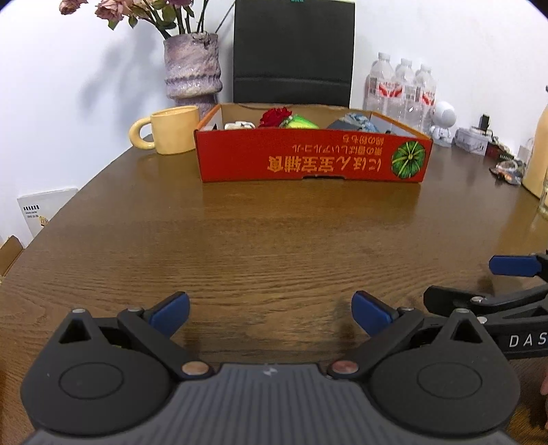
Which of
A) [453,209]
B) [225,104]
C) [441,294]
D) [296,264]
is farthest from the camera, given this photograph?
[225,104]

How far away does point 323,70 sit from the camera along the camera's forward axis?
44.4 cm

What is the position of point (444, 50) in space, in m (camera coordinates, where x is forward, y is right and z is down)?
(0.467, 0.493, -0.519)

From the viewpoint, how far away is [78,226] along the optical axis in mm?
237

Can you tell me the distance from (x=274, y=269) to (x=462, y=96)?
823mm

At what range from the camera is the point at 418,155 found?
0.997ft

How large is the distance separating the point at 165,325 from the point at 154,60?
26.11 inches

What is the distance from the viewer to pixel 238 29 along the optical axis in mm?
392

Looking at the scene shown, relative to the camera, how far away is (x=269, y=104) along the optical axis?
1.489 feet

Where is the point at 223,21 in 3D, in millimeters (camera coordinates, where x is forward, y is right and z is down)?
(447, -114, -494)

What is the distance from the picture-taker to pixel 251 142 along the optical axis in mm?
283

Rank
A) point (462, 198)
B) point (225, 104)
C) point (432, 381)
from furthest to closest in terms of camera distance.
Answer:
point (225, 104) > point (462, 198) > point (432, 381)

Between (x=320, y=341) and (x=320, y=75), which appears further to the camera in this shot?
(x=320, y=75)

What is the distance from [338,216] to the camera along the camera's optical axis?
252mm

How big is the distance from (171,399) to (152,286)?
5.63 inches

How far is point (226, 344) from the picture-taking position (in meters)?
0.139

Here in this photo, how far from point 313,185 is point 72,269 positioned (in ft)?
0.932

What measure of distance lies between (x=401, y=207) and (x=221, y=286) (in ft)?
0.728

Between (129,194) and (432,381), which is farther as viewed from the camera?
(129,194)

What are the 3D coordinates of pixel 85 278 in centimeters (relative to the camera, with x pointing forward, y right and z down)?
(17.4, -15.9, 4.1)

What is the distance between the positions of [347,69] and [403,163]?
27.5cm

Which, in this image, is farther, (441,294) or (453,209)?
(453,209)

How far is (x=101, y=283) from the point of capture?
171mm
